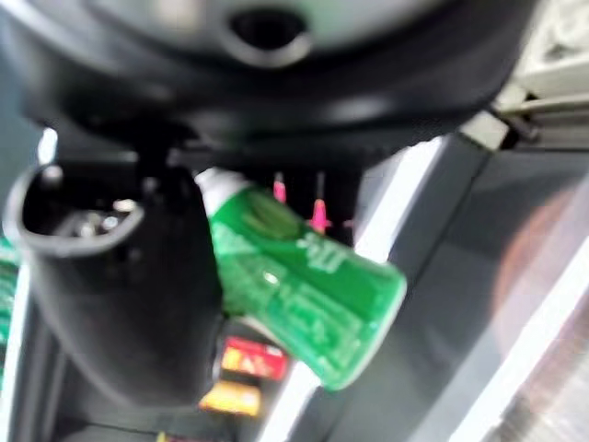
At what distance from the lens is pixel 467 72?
0.164 feet

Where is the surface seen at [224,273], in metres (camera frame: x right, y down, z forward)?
(-0.022, 0.014, 0.089)

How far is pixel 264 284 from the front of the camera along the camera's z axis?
88mm

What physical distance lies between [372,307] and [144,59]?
80 millimetres

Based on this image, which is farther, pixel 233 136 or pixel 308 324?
pixel 308 324

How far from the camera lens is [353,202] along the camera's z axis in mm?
126

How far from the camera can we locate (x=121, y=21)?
0.040 m

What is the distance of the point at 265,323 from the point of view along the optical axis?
89 mm

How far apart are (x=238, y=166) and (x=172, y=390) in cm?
6.8

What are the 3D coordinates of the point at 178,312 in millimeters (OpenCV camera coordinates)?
(-26, 19, 64)

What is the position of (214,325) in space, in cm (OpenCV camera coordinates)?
(-2.2, 2.6, 7.7)

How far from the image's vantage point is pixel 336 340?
0.268ft

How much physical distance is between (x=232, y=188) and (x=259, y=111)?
0.180ft

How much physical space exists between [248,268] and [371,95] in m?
0.062

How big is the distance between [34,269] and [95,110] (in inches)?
1.22

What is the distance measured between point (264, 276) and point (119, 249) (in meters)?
0.046

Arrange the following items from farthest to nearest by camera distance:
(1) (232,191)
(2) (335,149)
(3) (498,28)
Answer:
1. (1) (232,191)
2. (2) (335,149)
3. (3) (498,28)

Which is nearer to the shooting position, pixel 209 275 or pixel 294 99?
pixel 294 99

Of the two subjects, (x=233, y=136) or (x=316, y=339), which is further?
(x=316, y=339)

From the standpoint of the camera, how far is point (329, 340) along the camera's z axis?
82mm

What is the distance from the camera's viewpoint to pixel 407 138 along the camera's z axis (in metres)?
0.062

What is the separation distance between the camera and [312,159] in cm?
7.8

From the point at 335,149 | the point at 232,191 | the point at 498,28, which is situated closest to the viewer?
the point at 498,28
